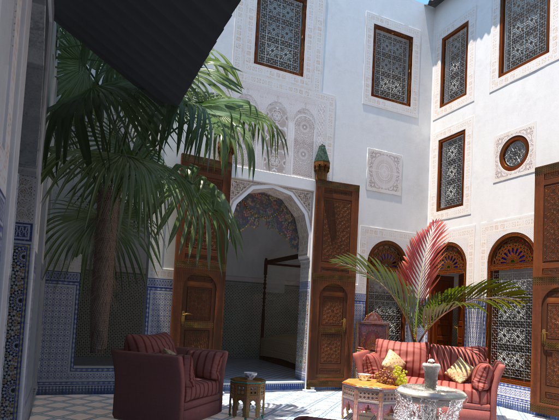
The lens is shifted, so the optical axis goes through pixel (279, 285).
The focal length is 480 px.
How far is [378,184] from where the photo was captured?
245 inches

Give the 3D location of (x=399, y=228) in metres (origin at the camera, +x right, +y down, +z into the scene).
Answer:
(1.60, -0.75, 6.34)

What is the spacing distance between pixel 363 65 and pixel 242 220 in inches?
103

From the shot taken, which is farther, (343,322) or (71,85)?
(343,322)

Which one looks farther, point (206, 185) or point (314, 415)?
point (314, 415)

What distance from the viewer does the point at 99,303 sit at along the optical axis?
363 centimetres

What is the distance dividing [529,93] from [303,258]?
10.1 feet

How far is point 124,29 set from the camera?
2520 millimetres

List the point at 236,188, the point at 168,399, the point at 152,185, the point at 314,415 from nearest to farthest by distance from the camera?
the point at 152,185 < the point at 168,399 < the point at 314,415 < the point at 236,188

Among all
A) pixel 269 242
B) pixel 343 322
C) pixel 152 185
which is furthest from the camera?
pixel 269 242

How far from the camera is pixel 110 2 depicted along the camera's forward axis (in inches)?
93.9

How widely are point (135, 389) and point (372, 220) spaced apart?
377 centimetres

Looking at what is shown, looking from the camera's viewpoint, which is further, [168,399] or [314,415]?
[314,415]

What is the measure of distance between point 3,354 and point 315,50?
18.2ft

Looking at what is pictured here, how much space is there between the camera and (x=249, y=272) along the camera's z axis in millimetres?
8402

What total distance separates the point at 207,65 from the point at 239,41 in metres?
0.52

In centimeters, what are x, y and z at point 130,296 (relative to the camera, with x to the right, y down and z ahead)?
(-235, 17, 757)

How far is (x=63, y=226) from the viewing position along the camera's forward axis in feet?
14.6

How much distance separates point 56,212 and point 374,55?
4.46m

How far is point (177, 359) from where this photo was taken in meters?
3.47

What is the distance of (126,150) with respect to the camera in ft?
14.5

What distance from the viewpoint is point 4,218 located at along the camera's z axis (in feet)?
4.57

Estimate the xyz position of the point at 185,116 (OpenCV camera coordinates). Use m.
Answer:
(-0.71, -1.28, 3.62)
